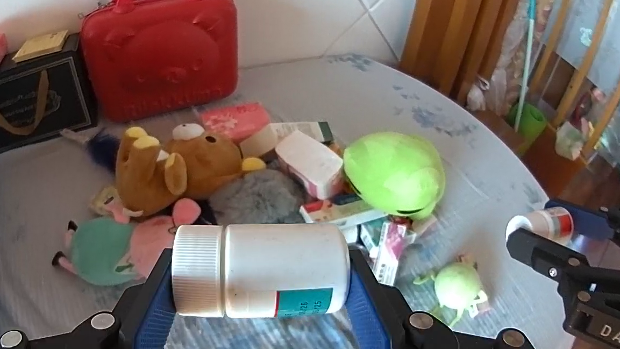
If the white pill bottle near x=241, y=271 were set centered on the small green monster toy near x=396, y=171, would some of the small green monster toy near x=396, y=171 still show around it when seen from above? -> Yes
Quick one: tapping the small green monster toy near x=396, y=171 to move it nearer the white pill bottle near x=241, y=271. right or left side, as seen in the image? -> Right
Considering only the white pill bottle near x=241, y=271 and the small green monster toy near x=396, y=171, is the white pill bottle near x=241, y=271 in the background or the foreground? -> The foreground
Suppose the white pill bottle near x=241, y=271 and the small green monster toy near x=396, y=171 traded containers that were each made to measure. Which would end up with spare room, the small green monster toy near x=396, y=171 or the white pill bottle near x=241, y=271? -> The white pill bottle
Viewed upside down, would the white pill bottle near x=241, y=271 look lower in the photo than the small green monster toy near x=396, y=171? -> No
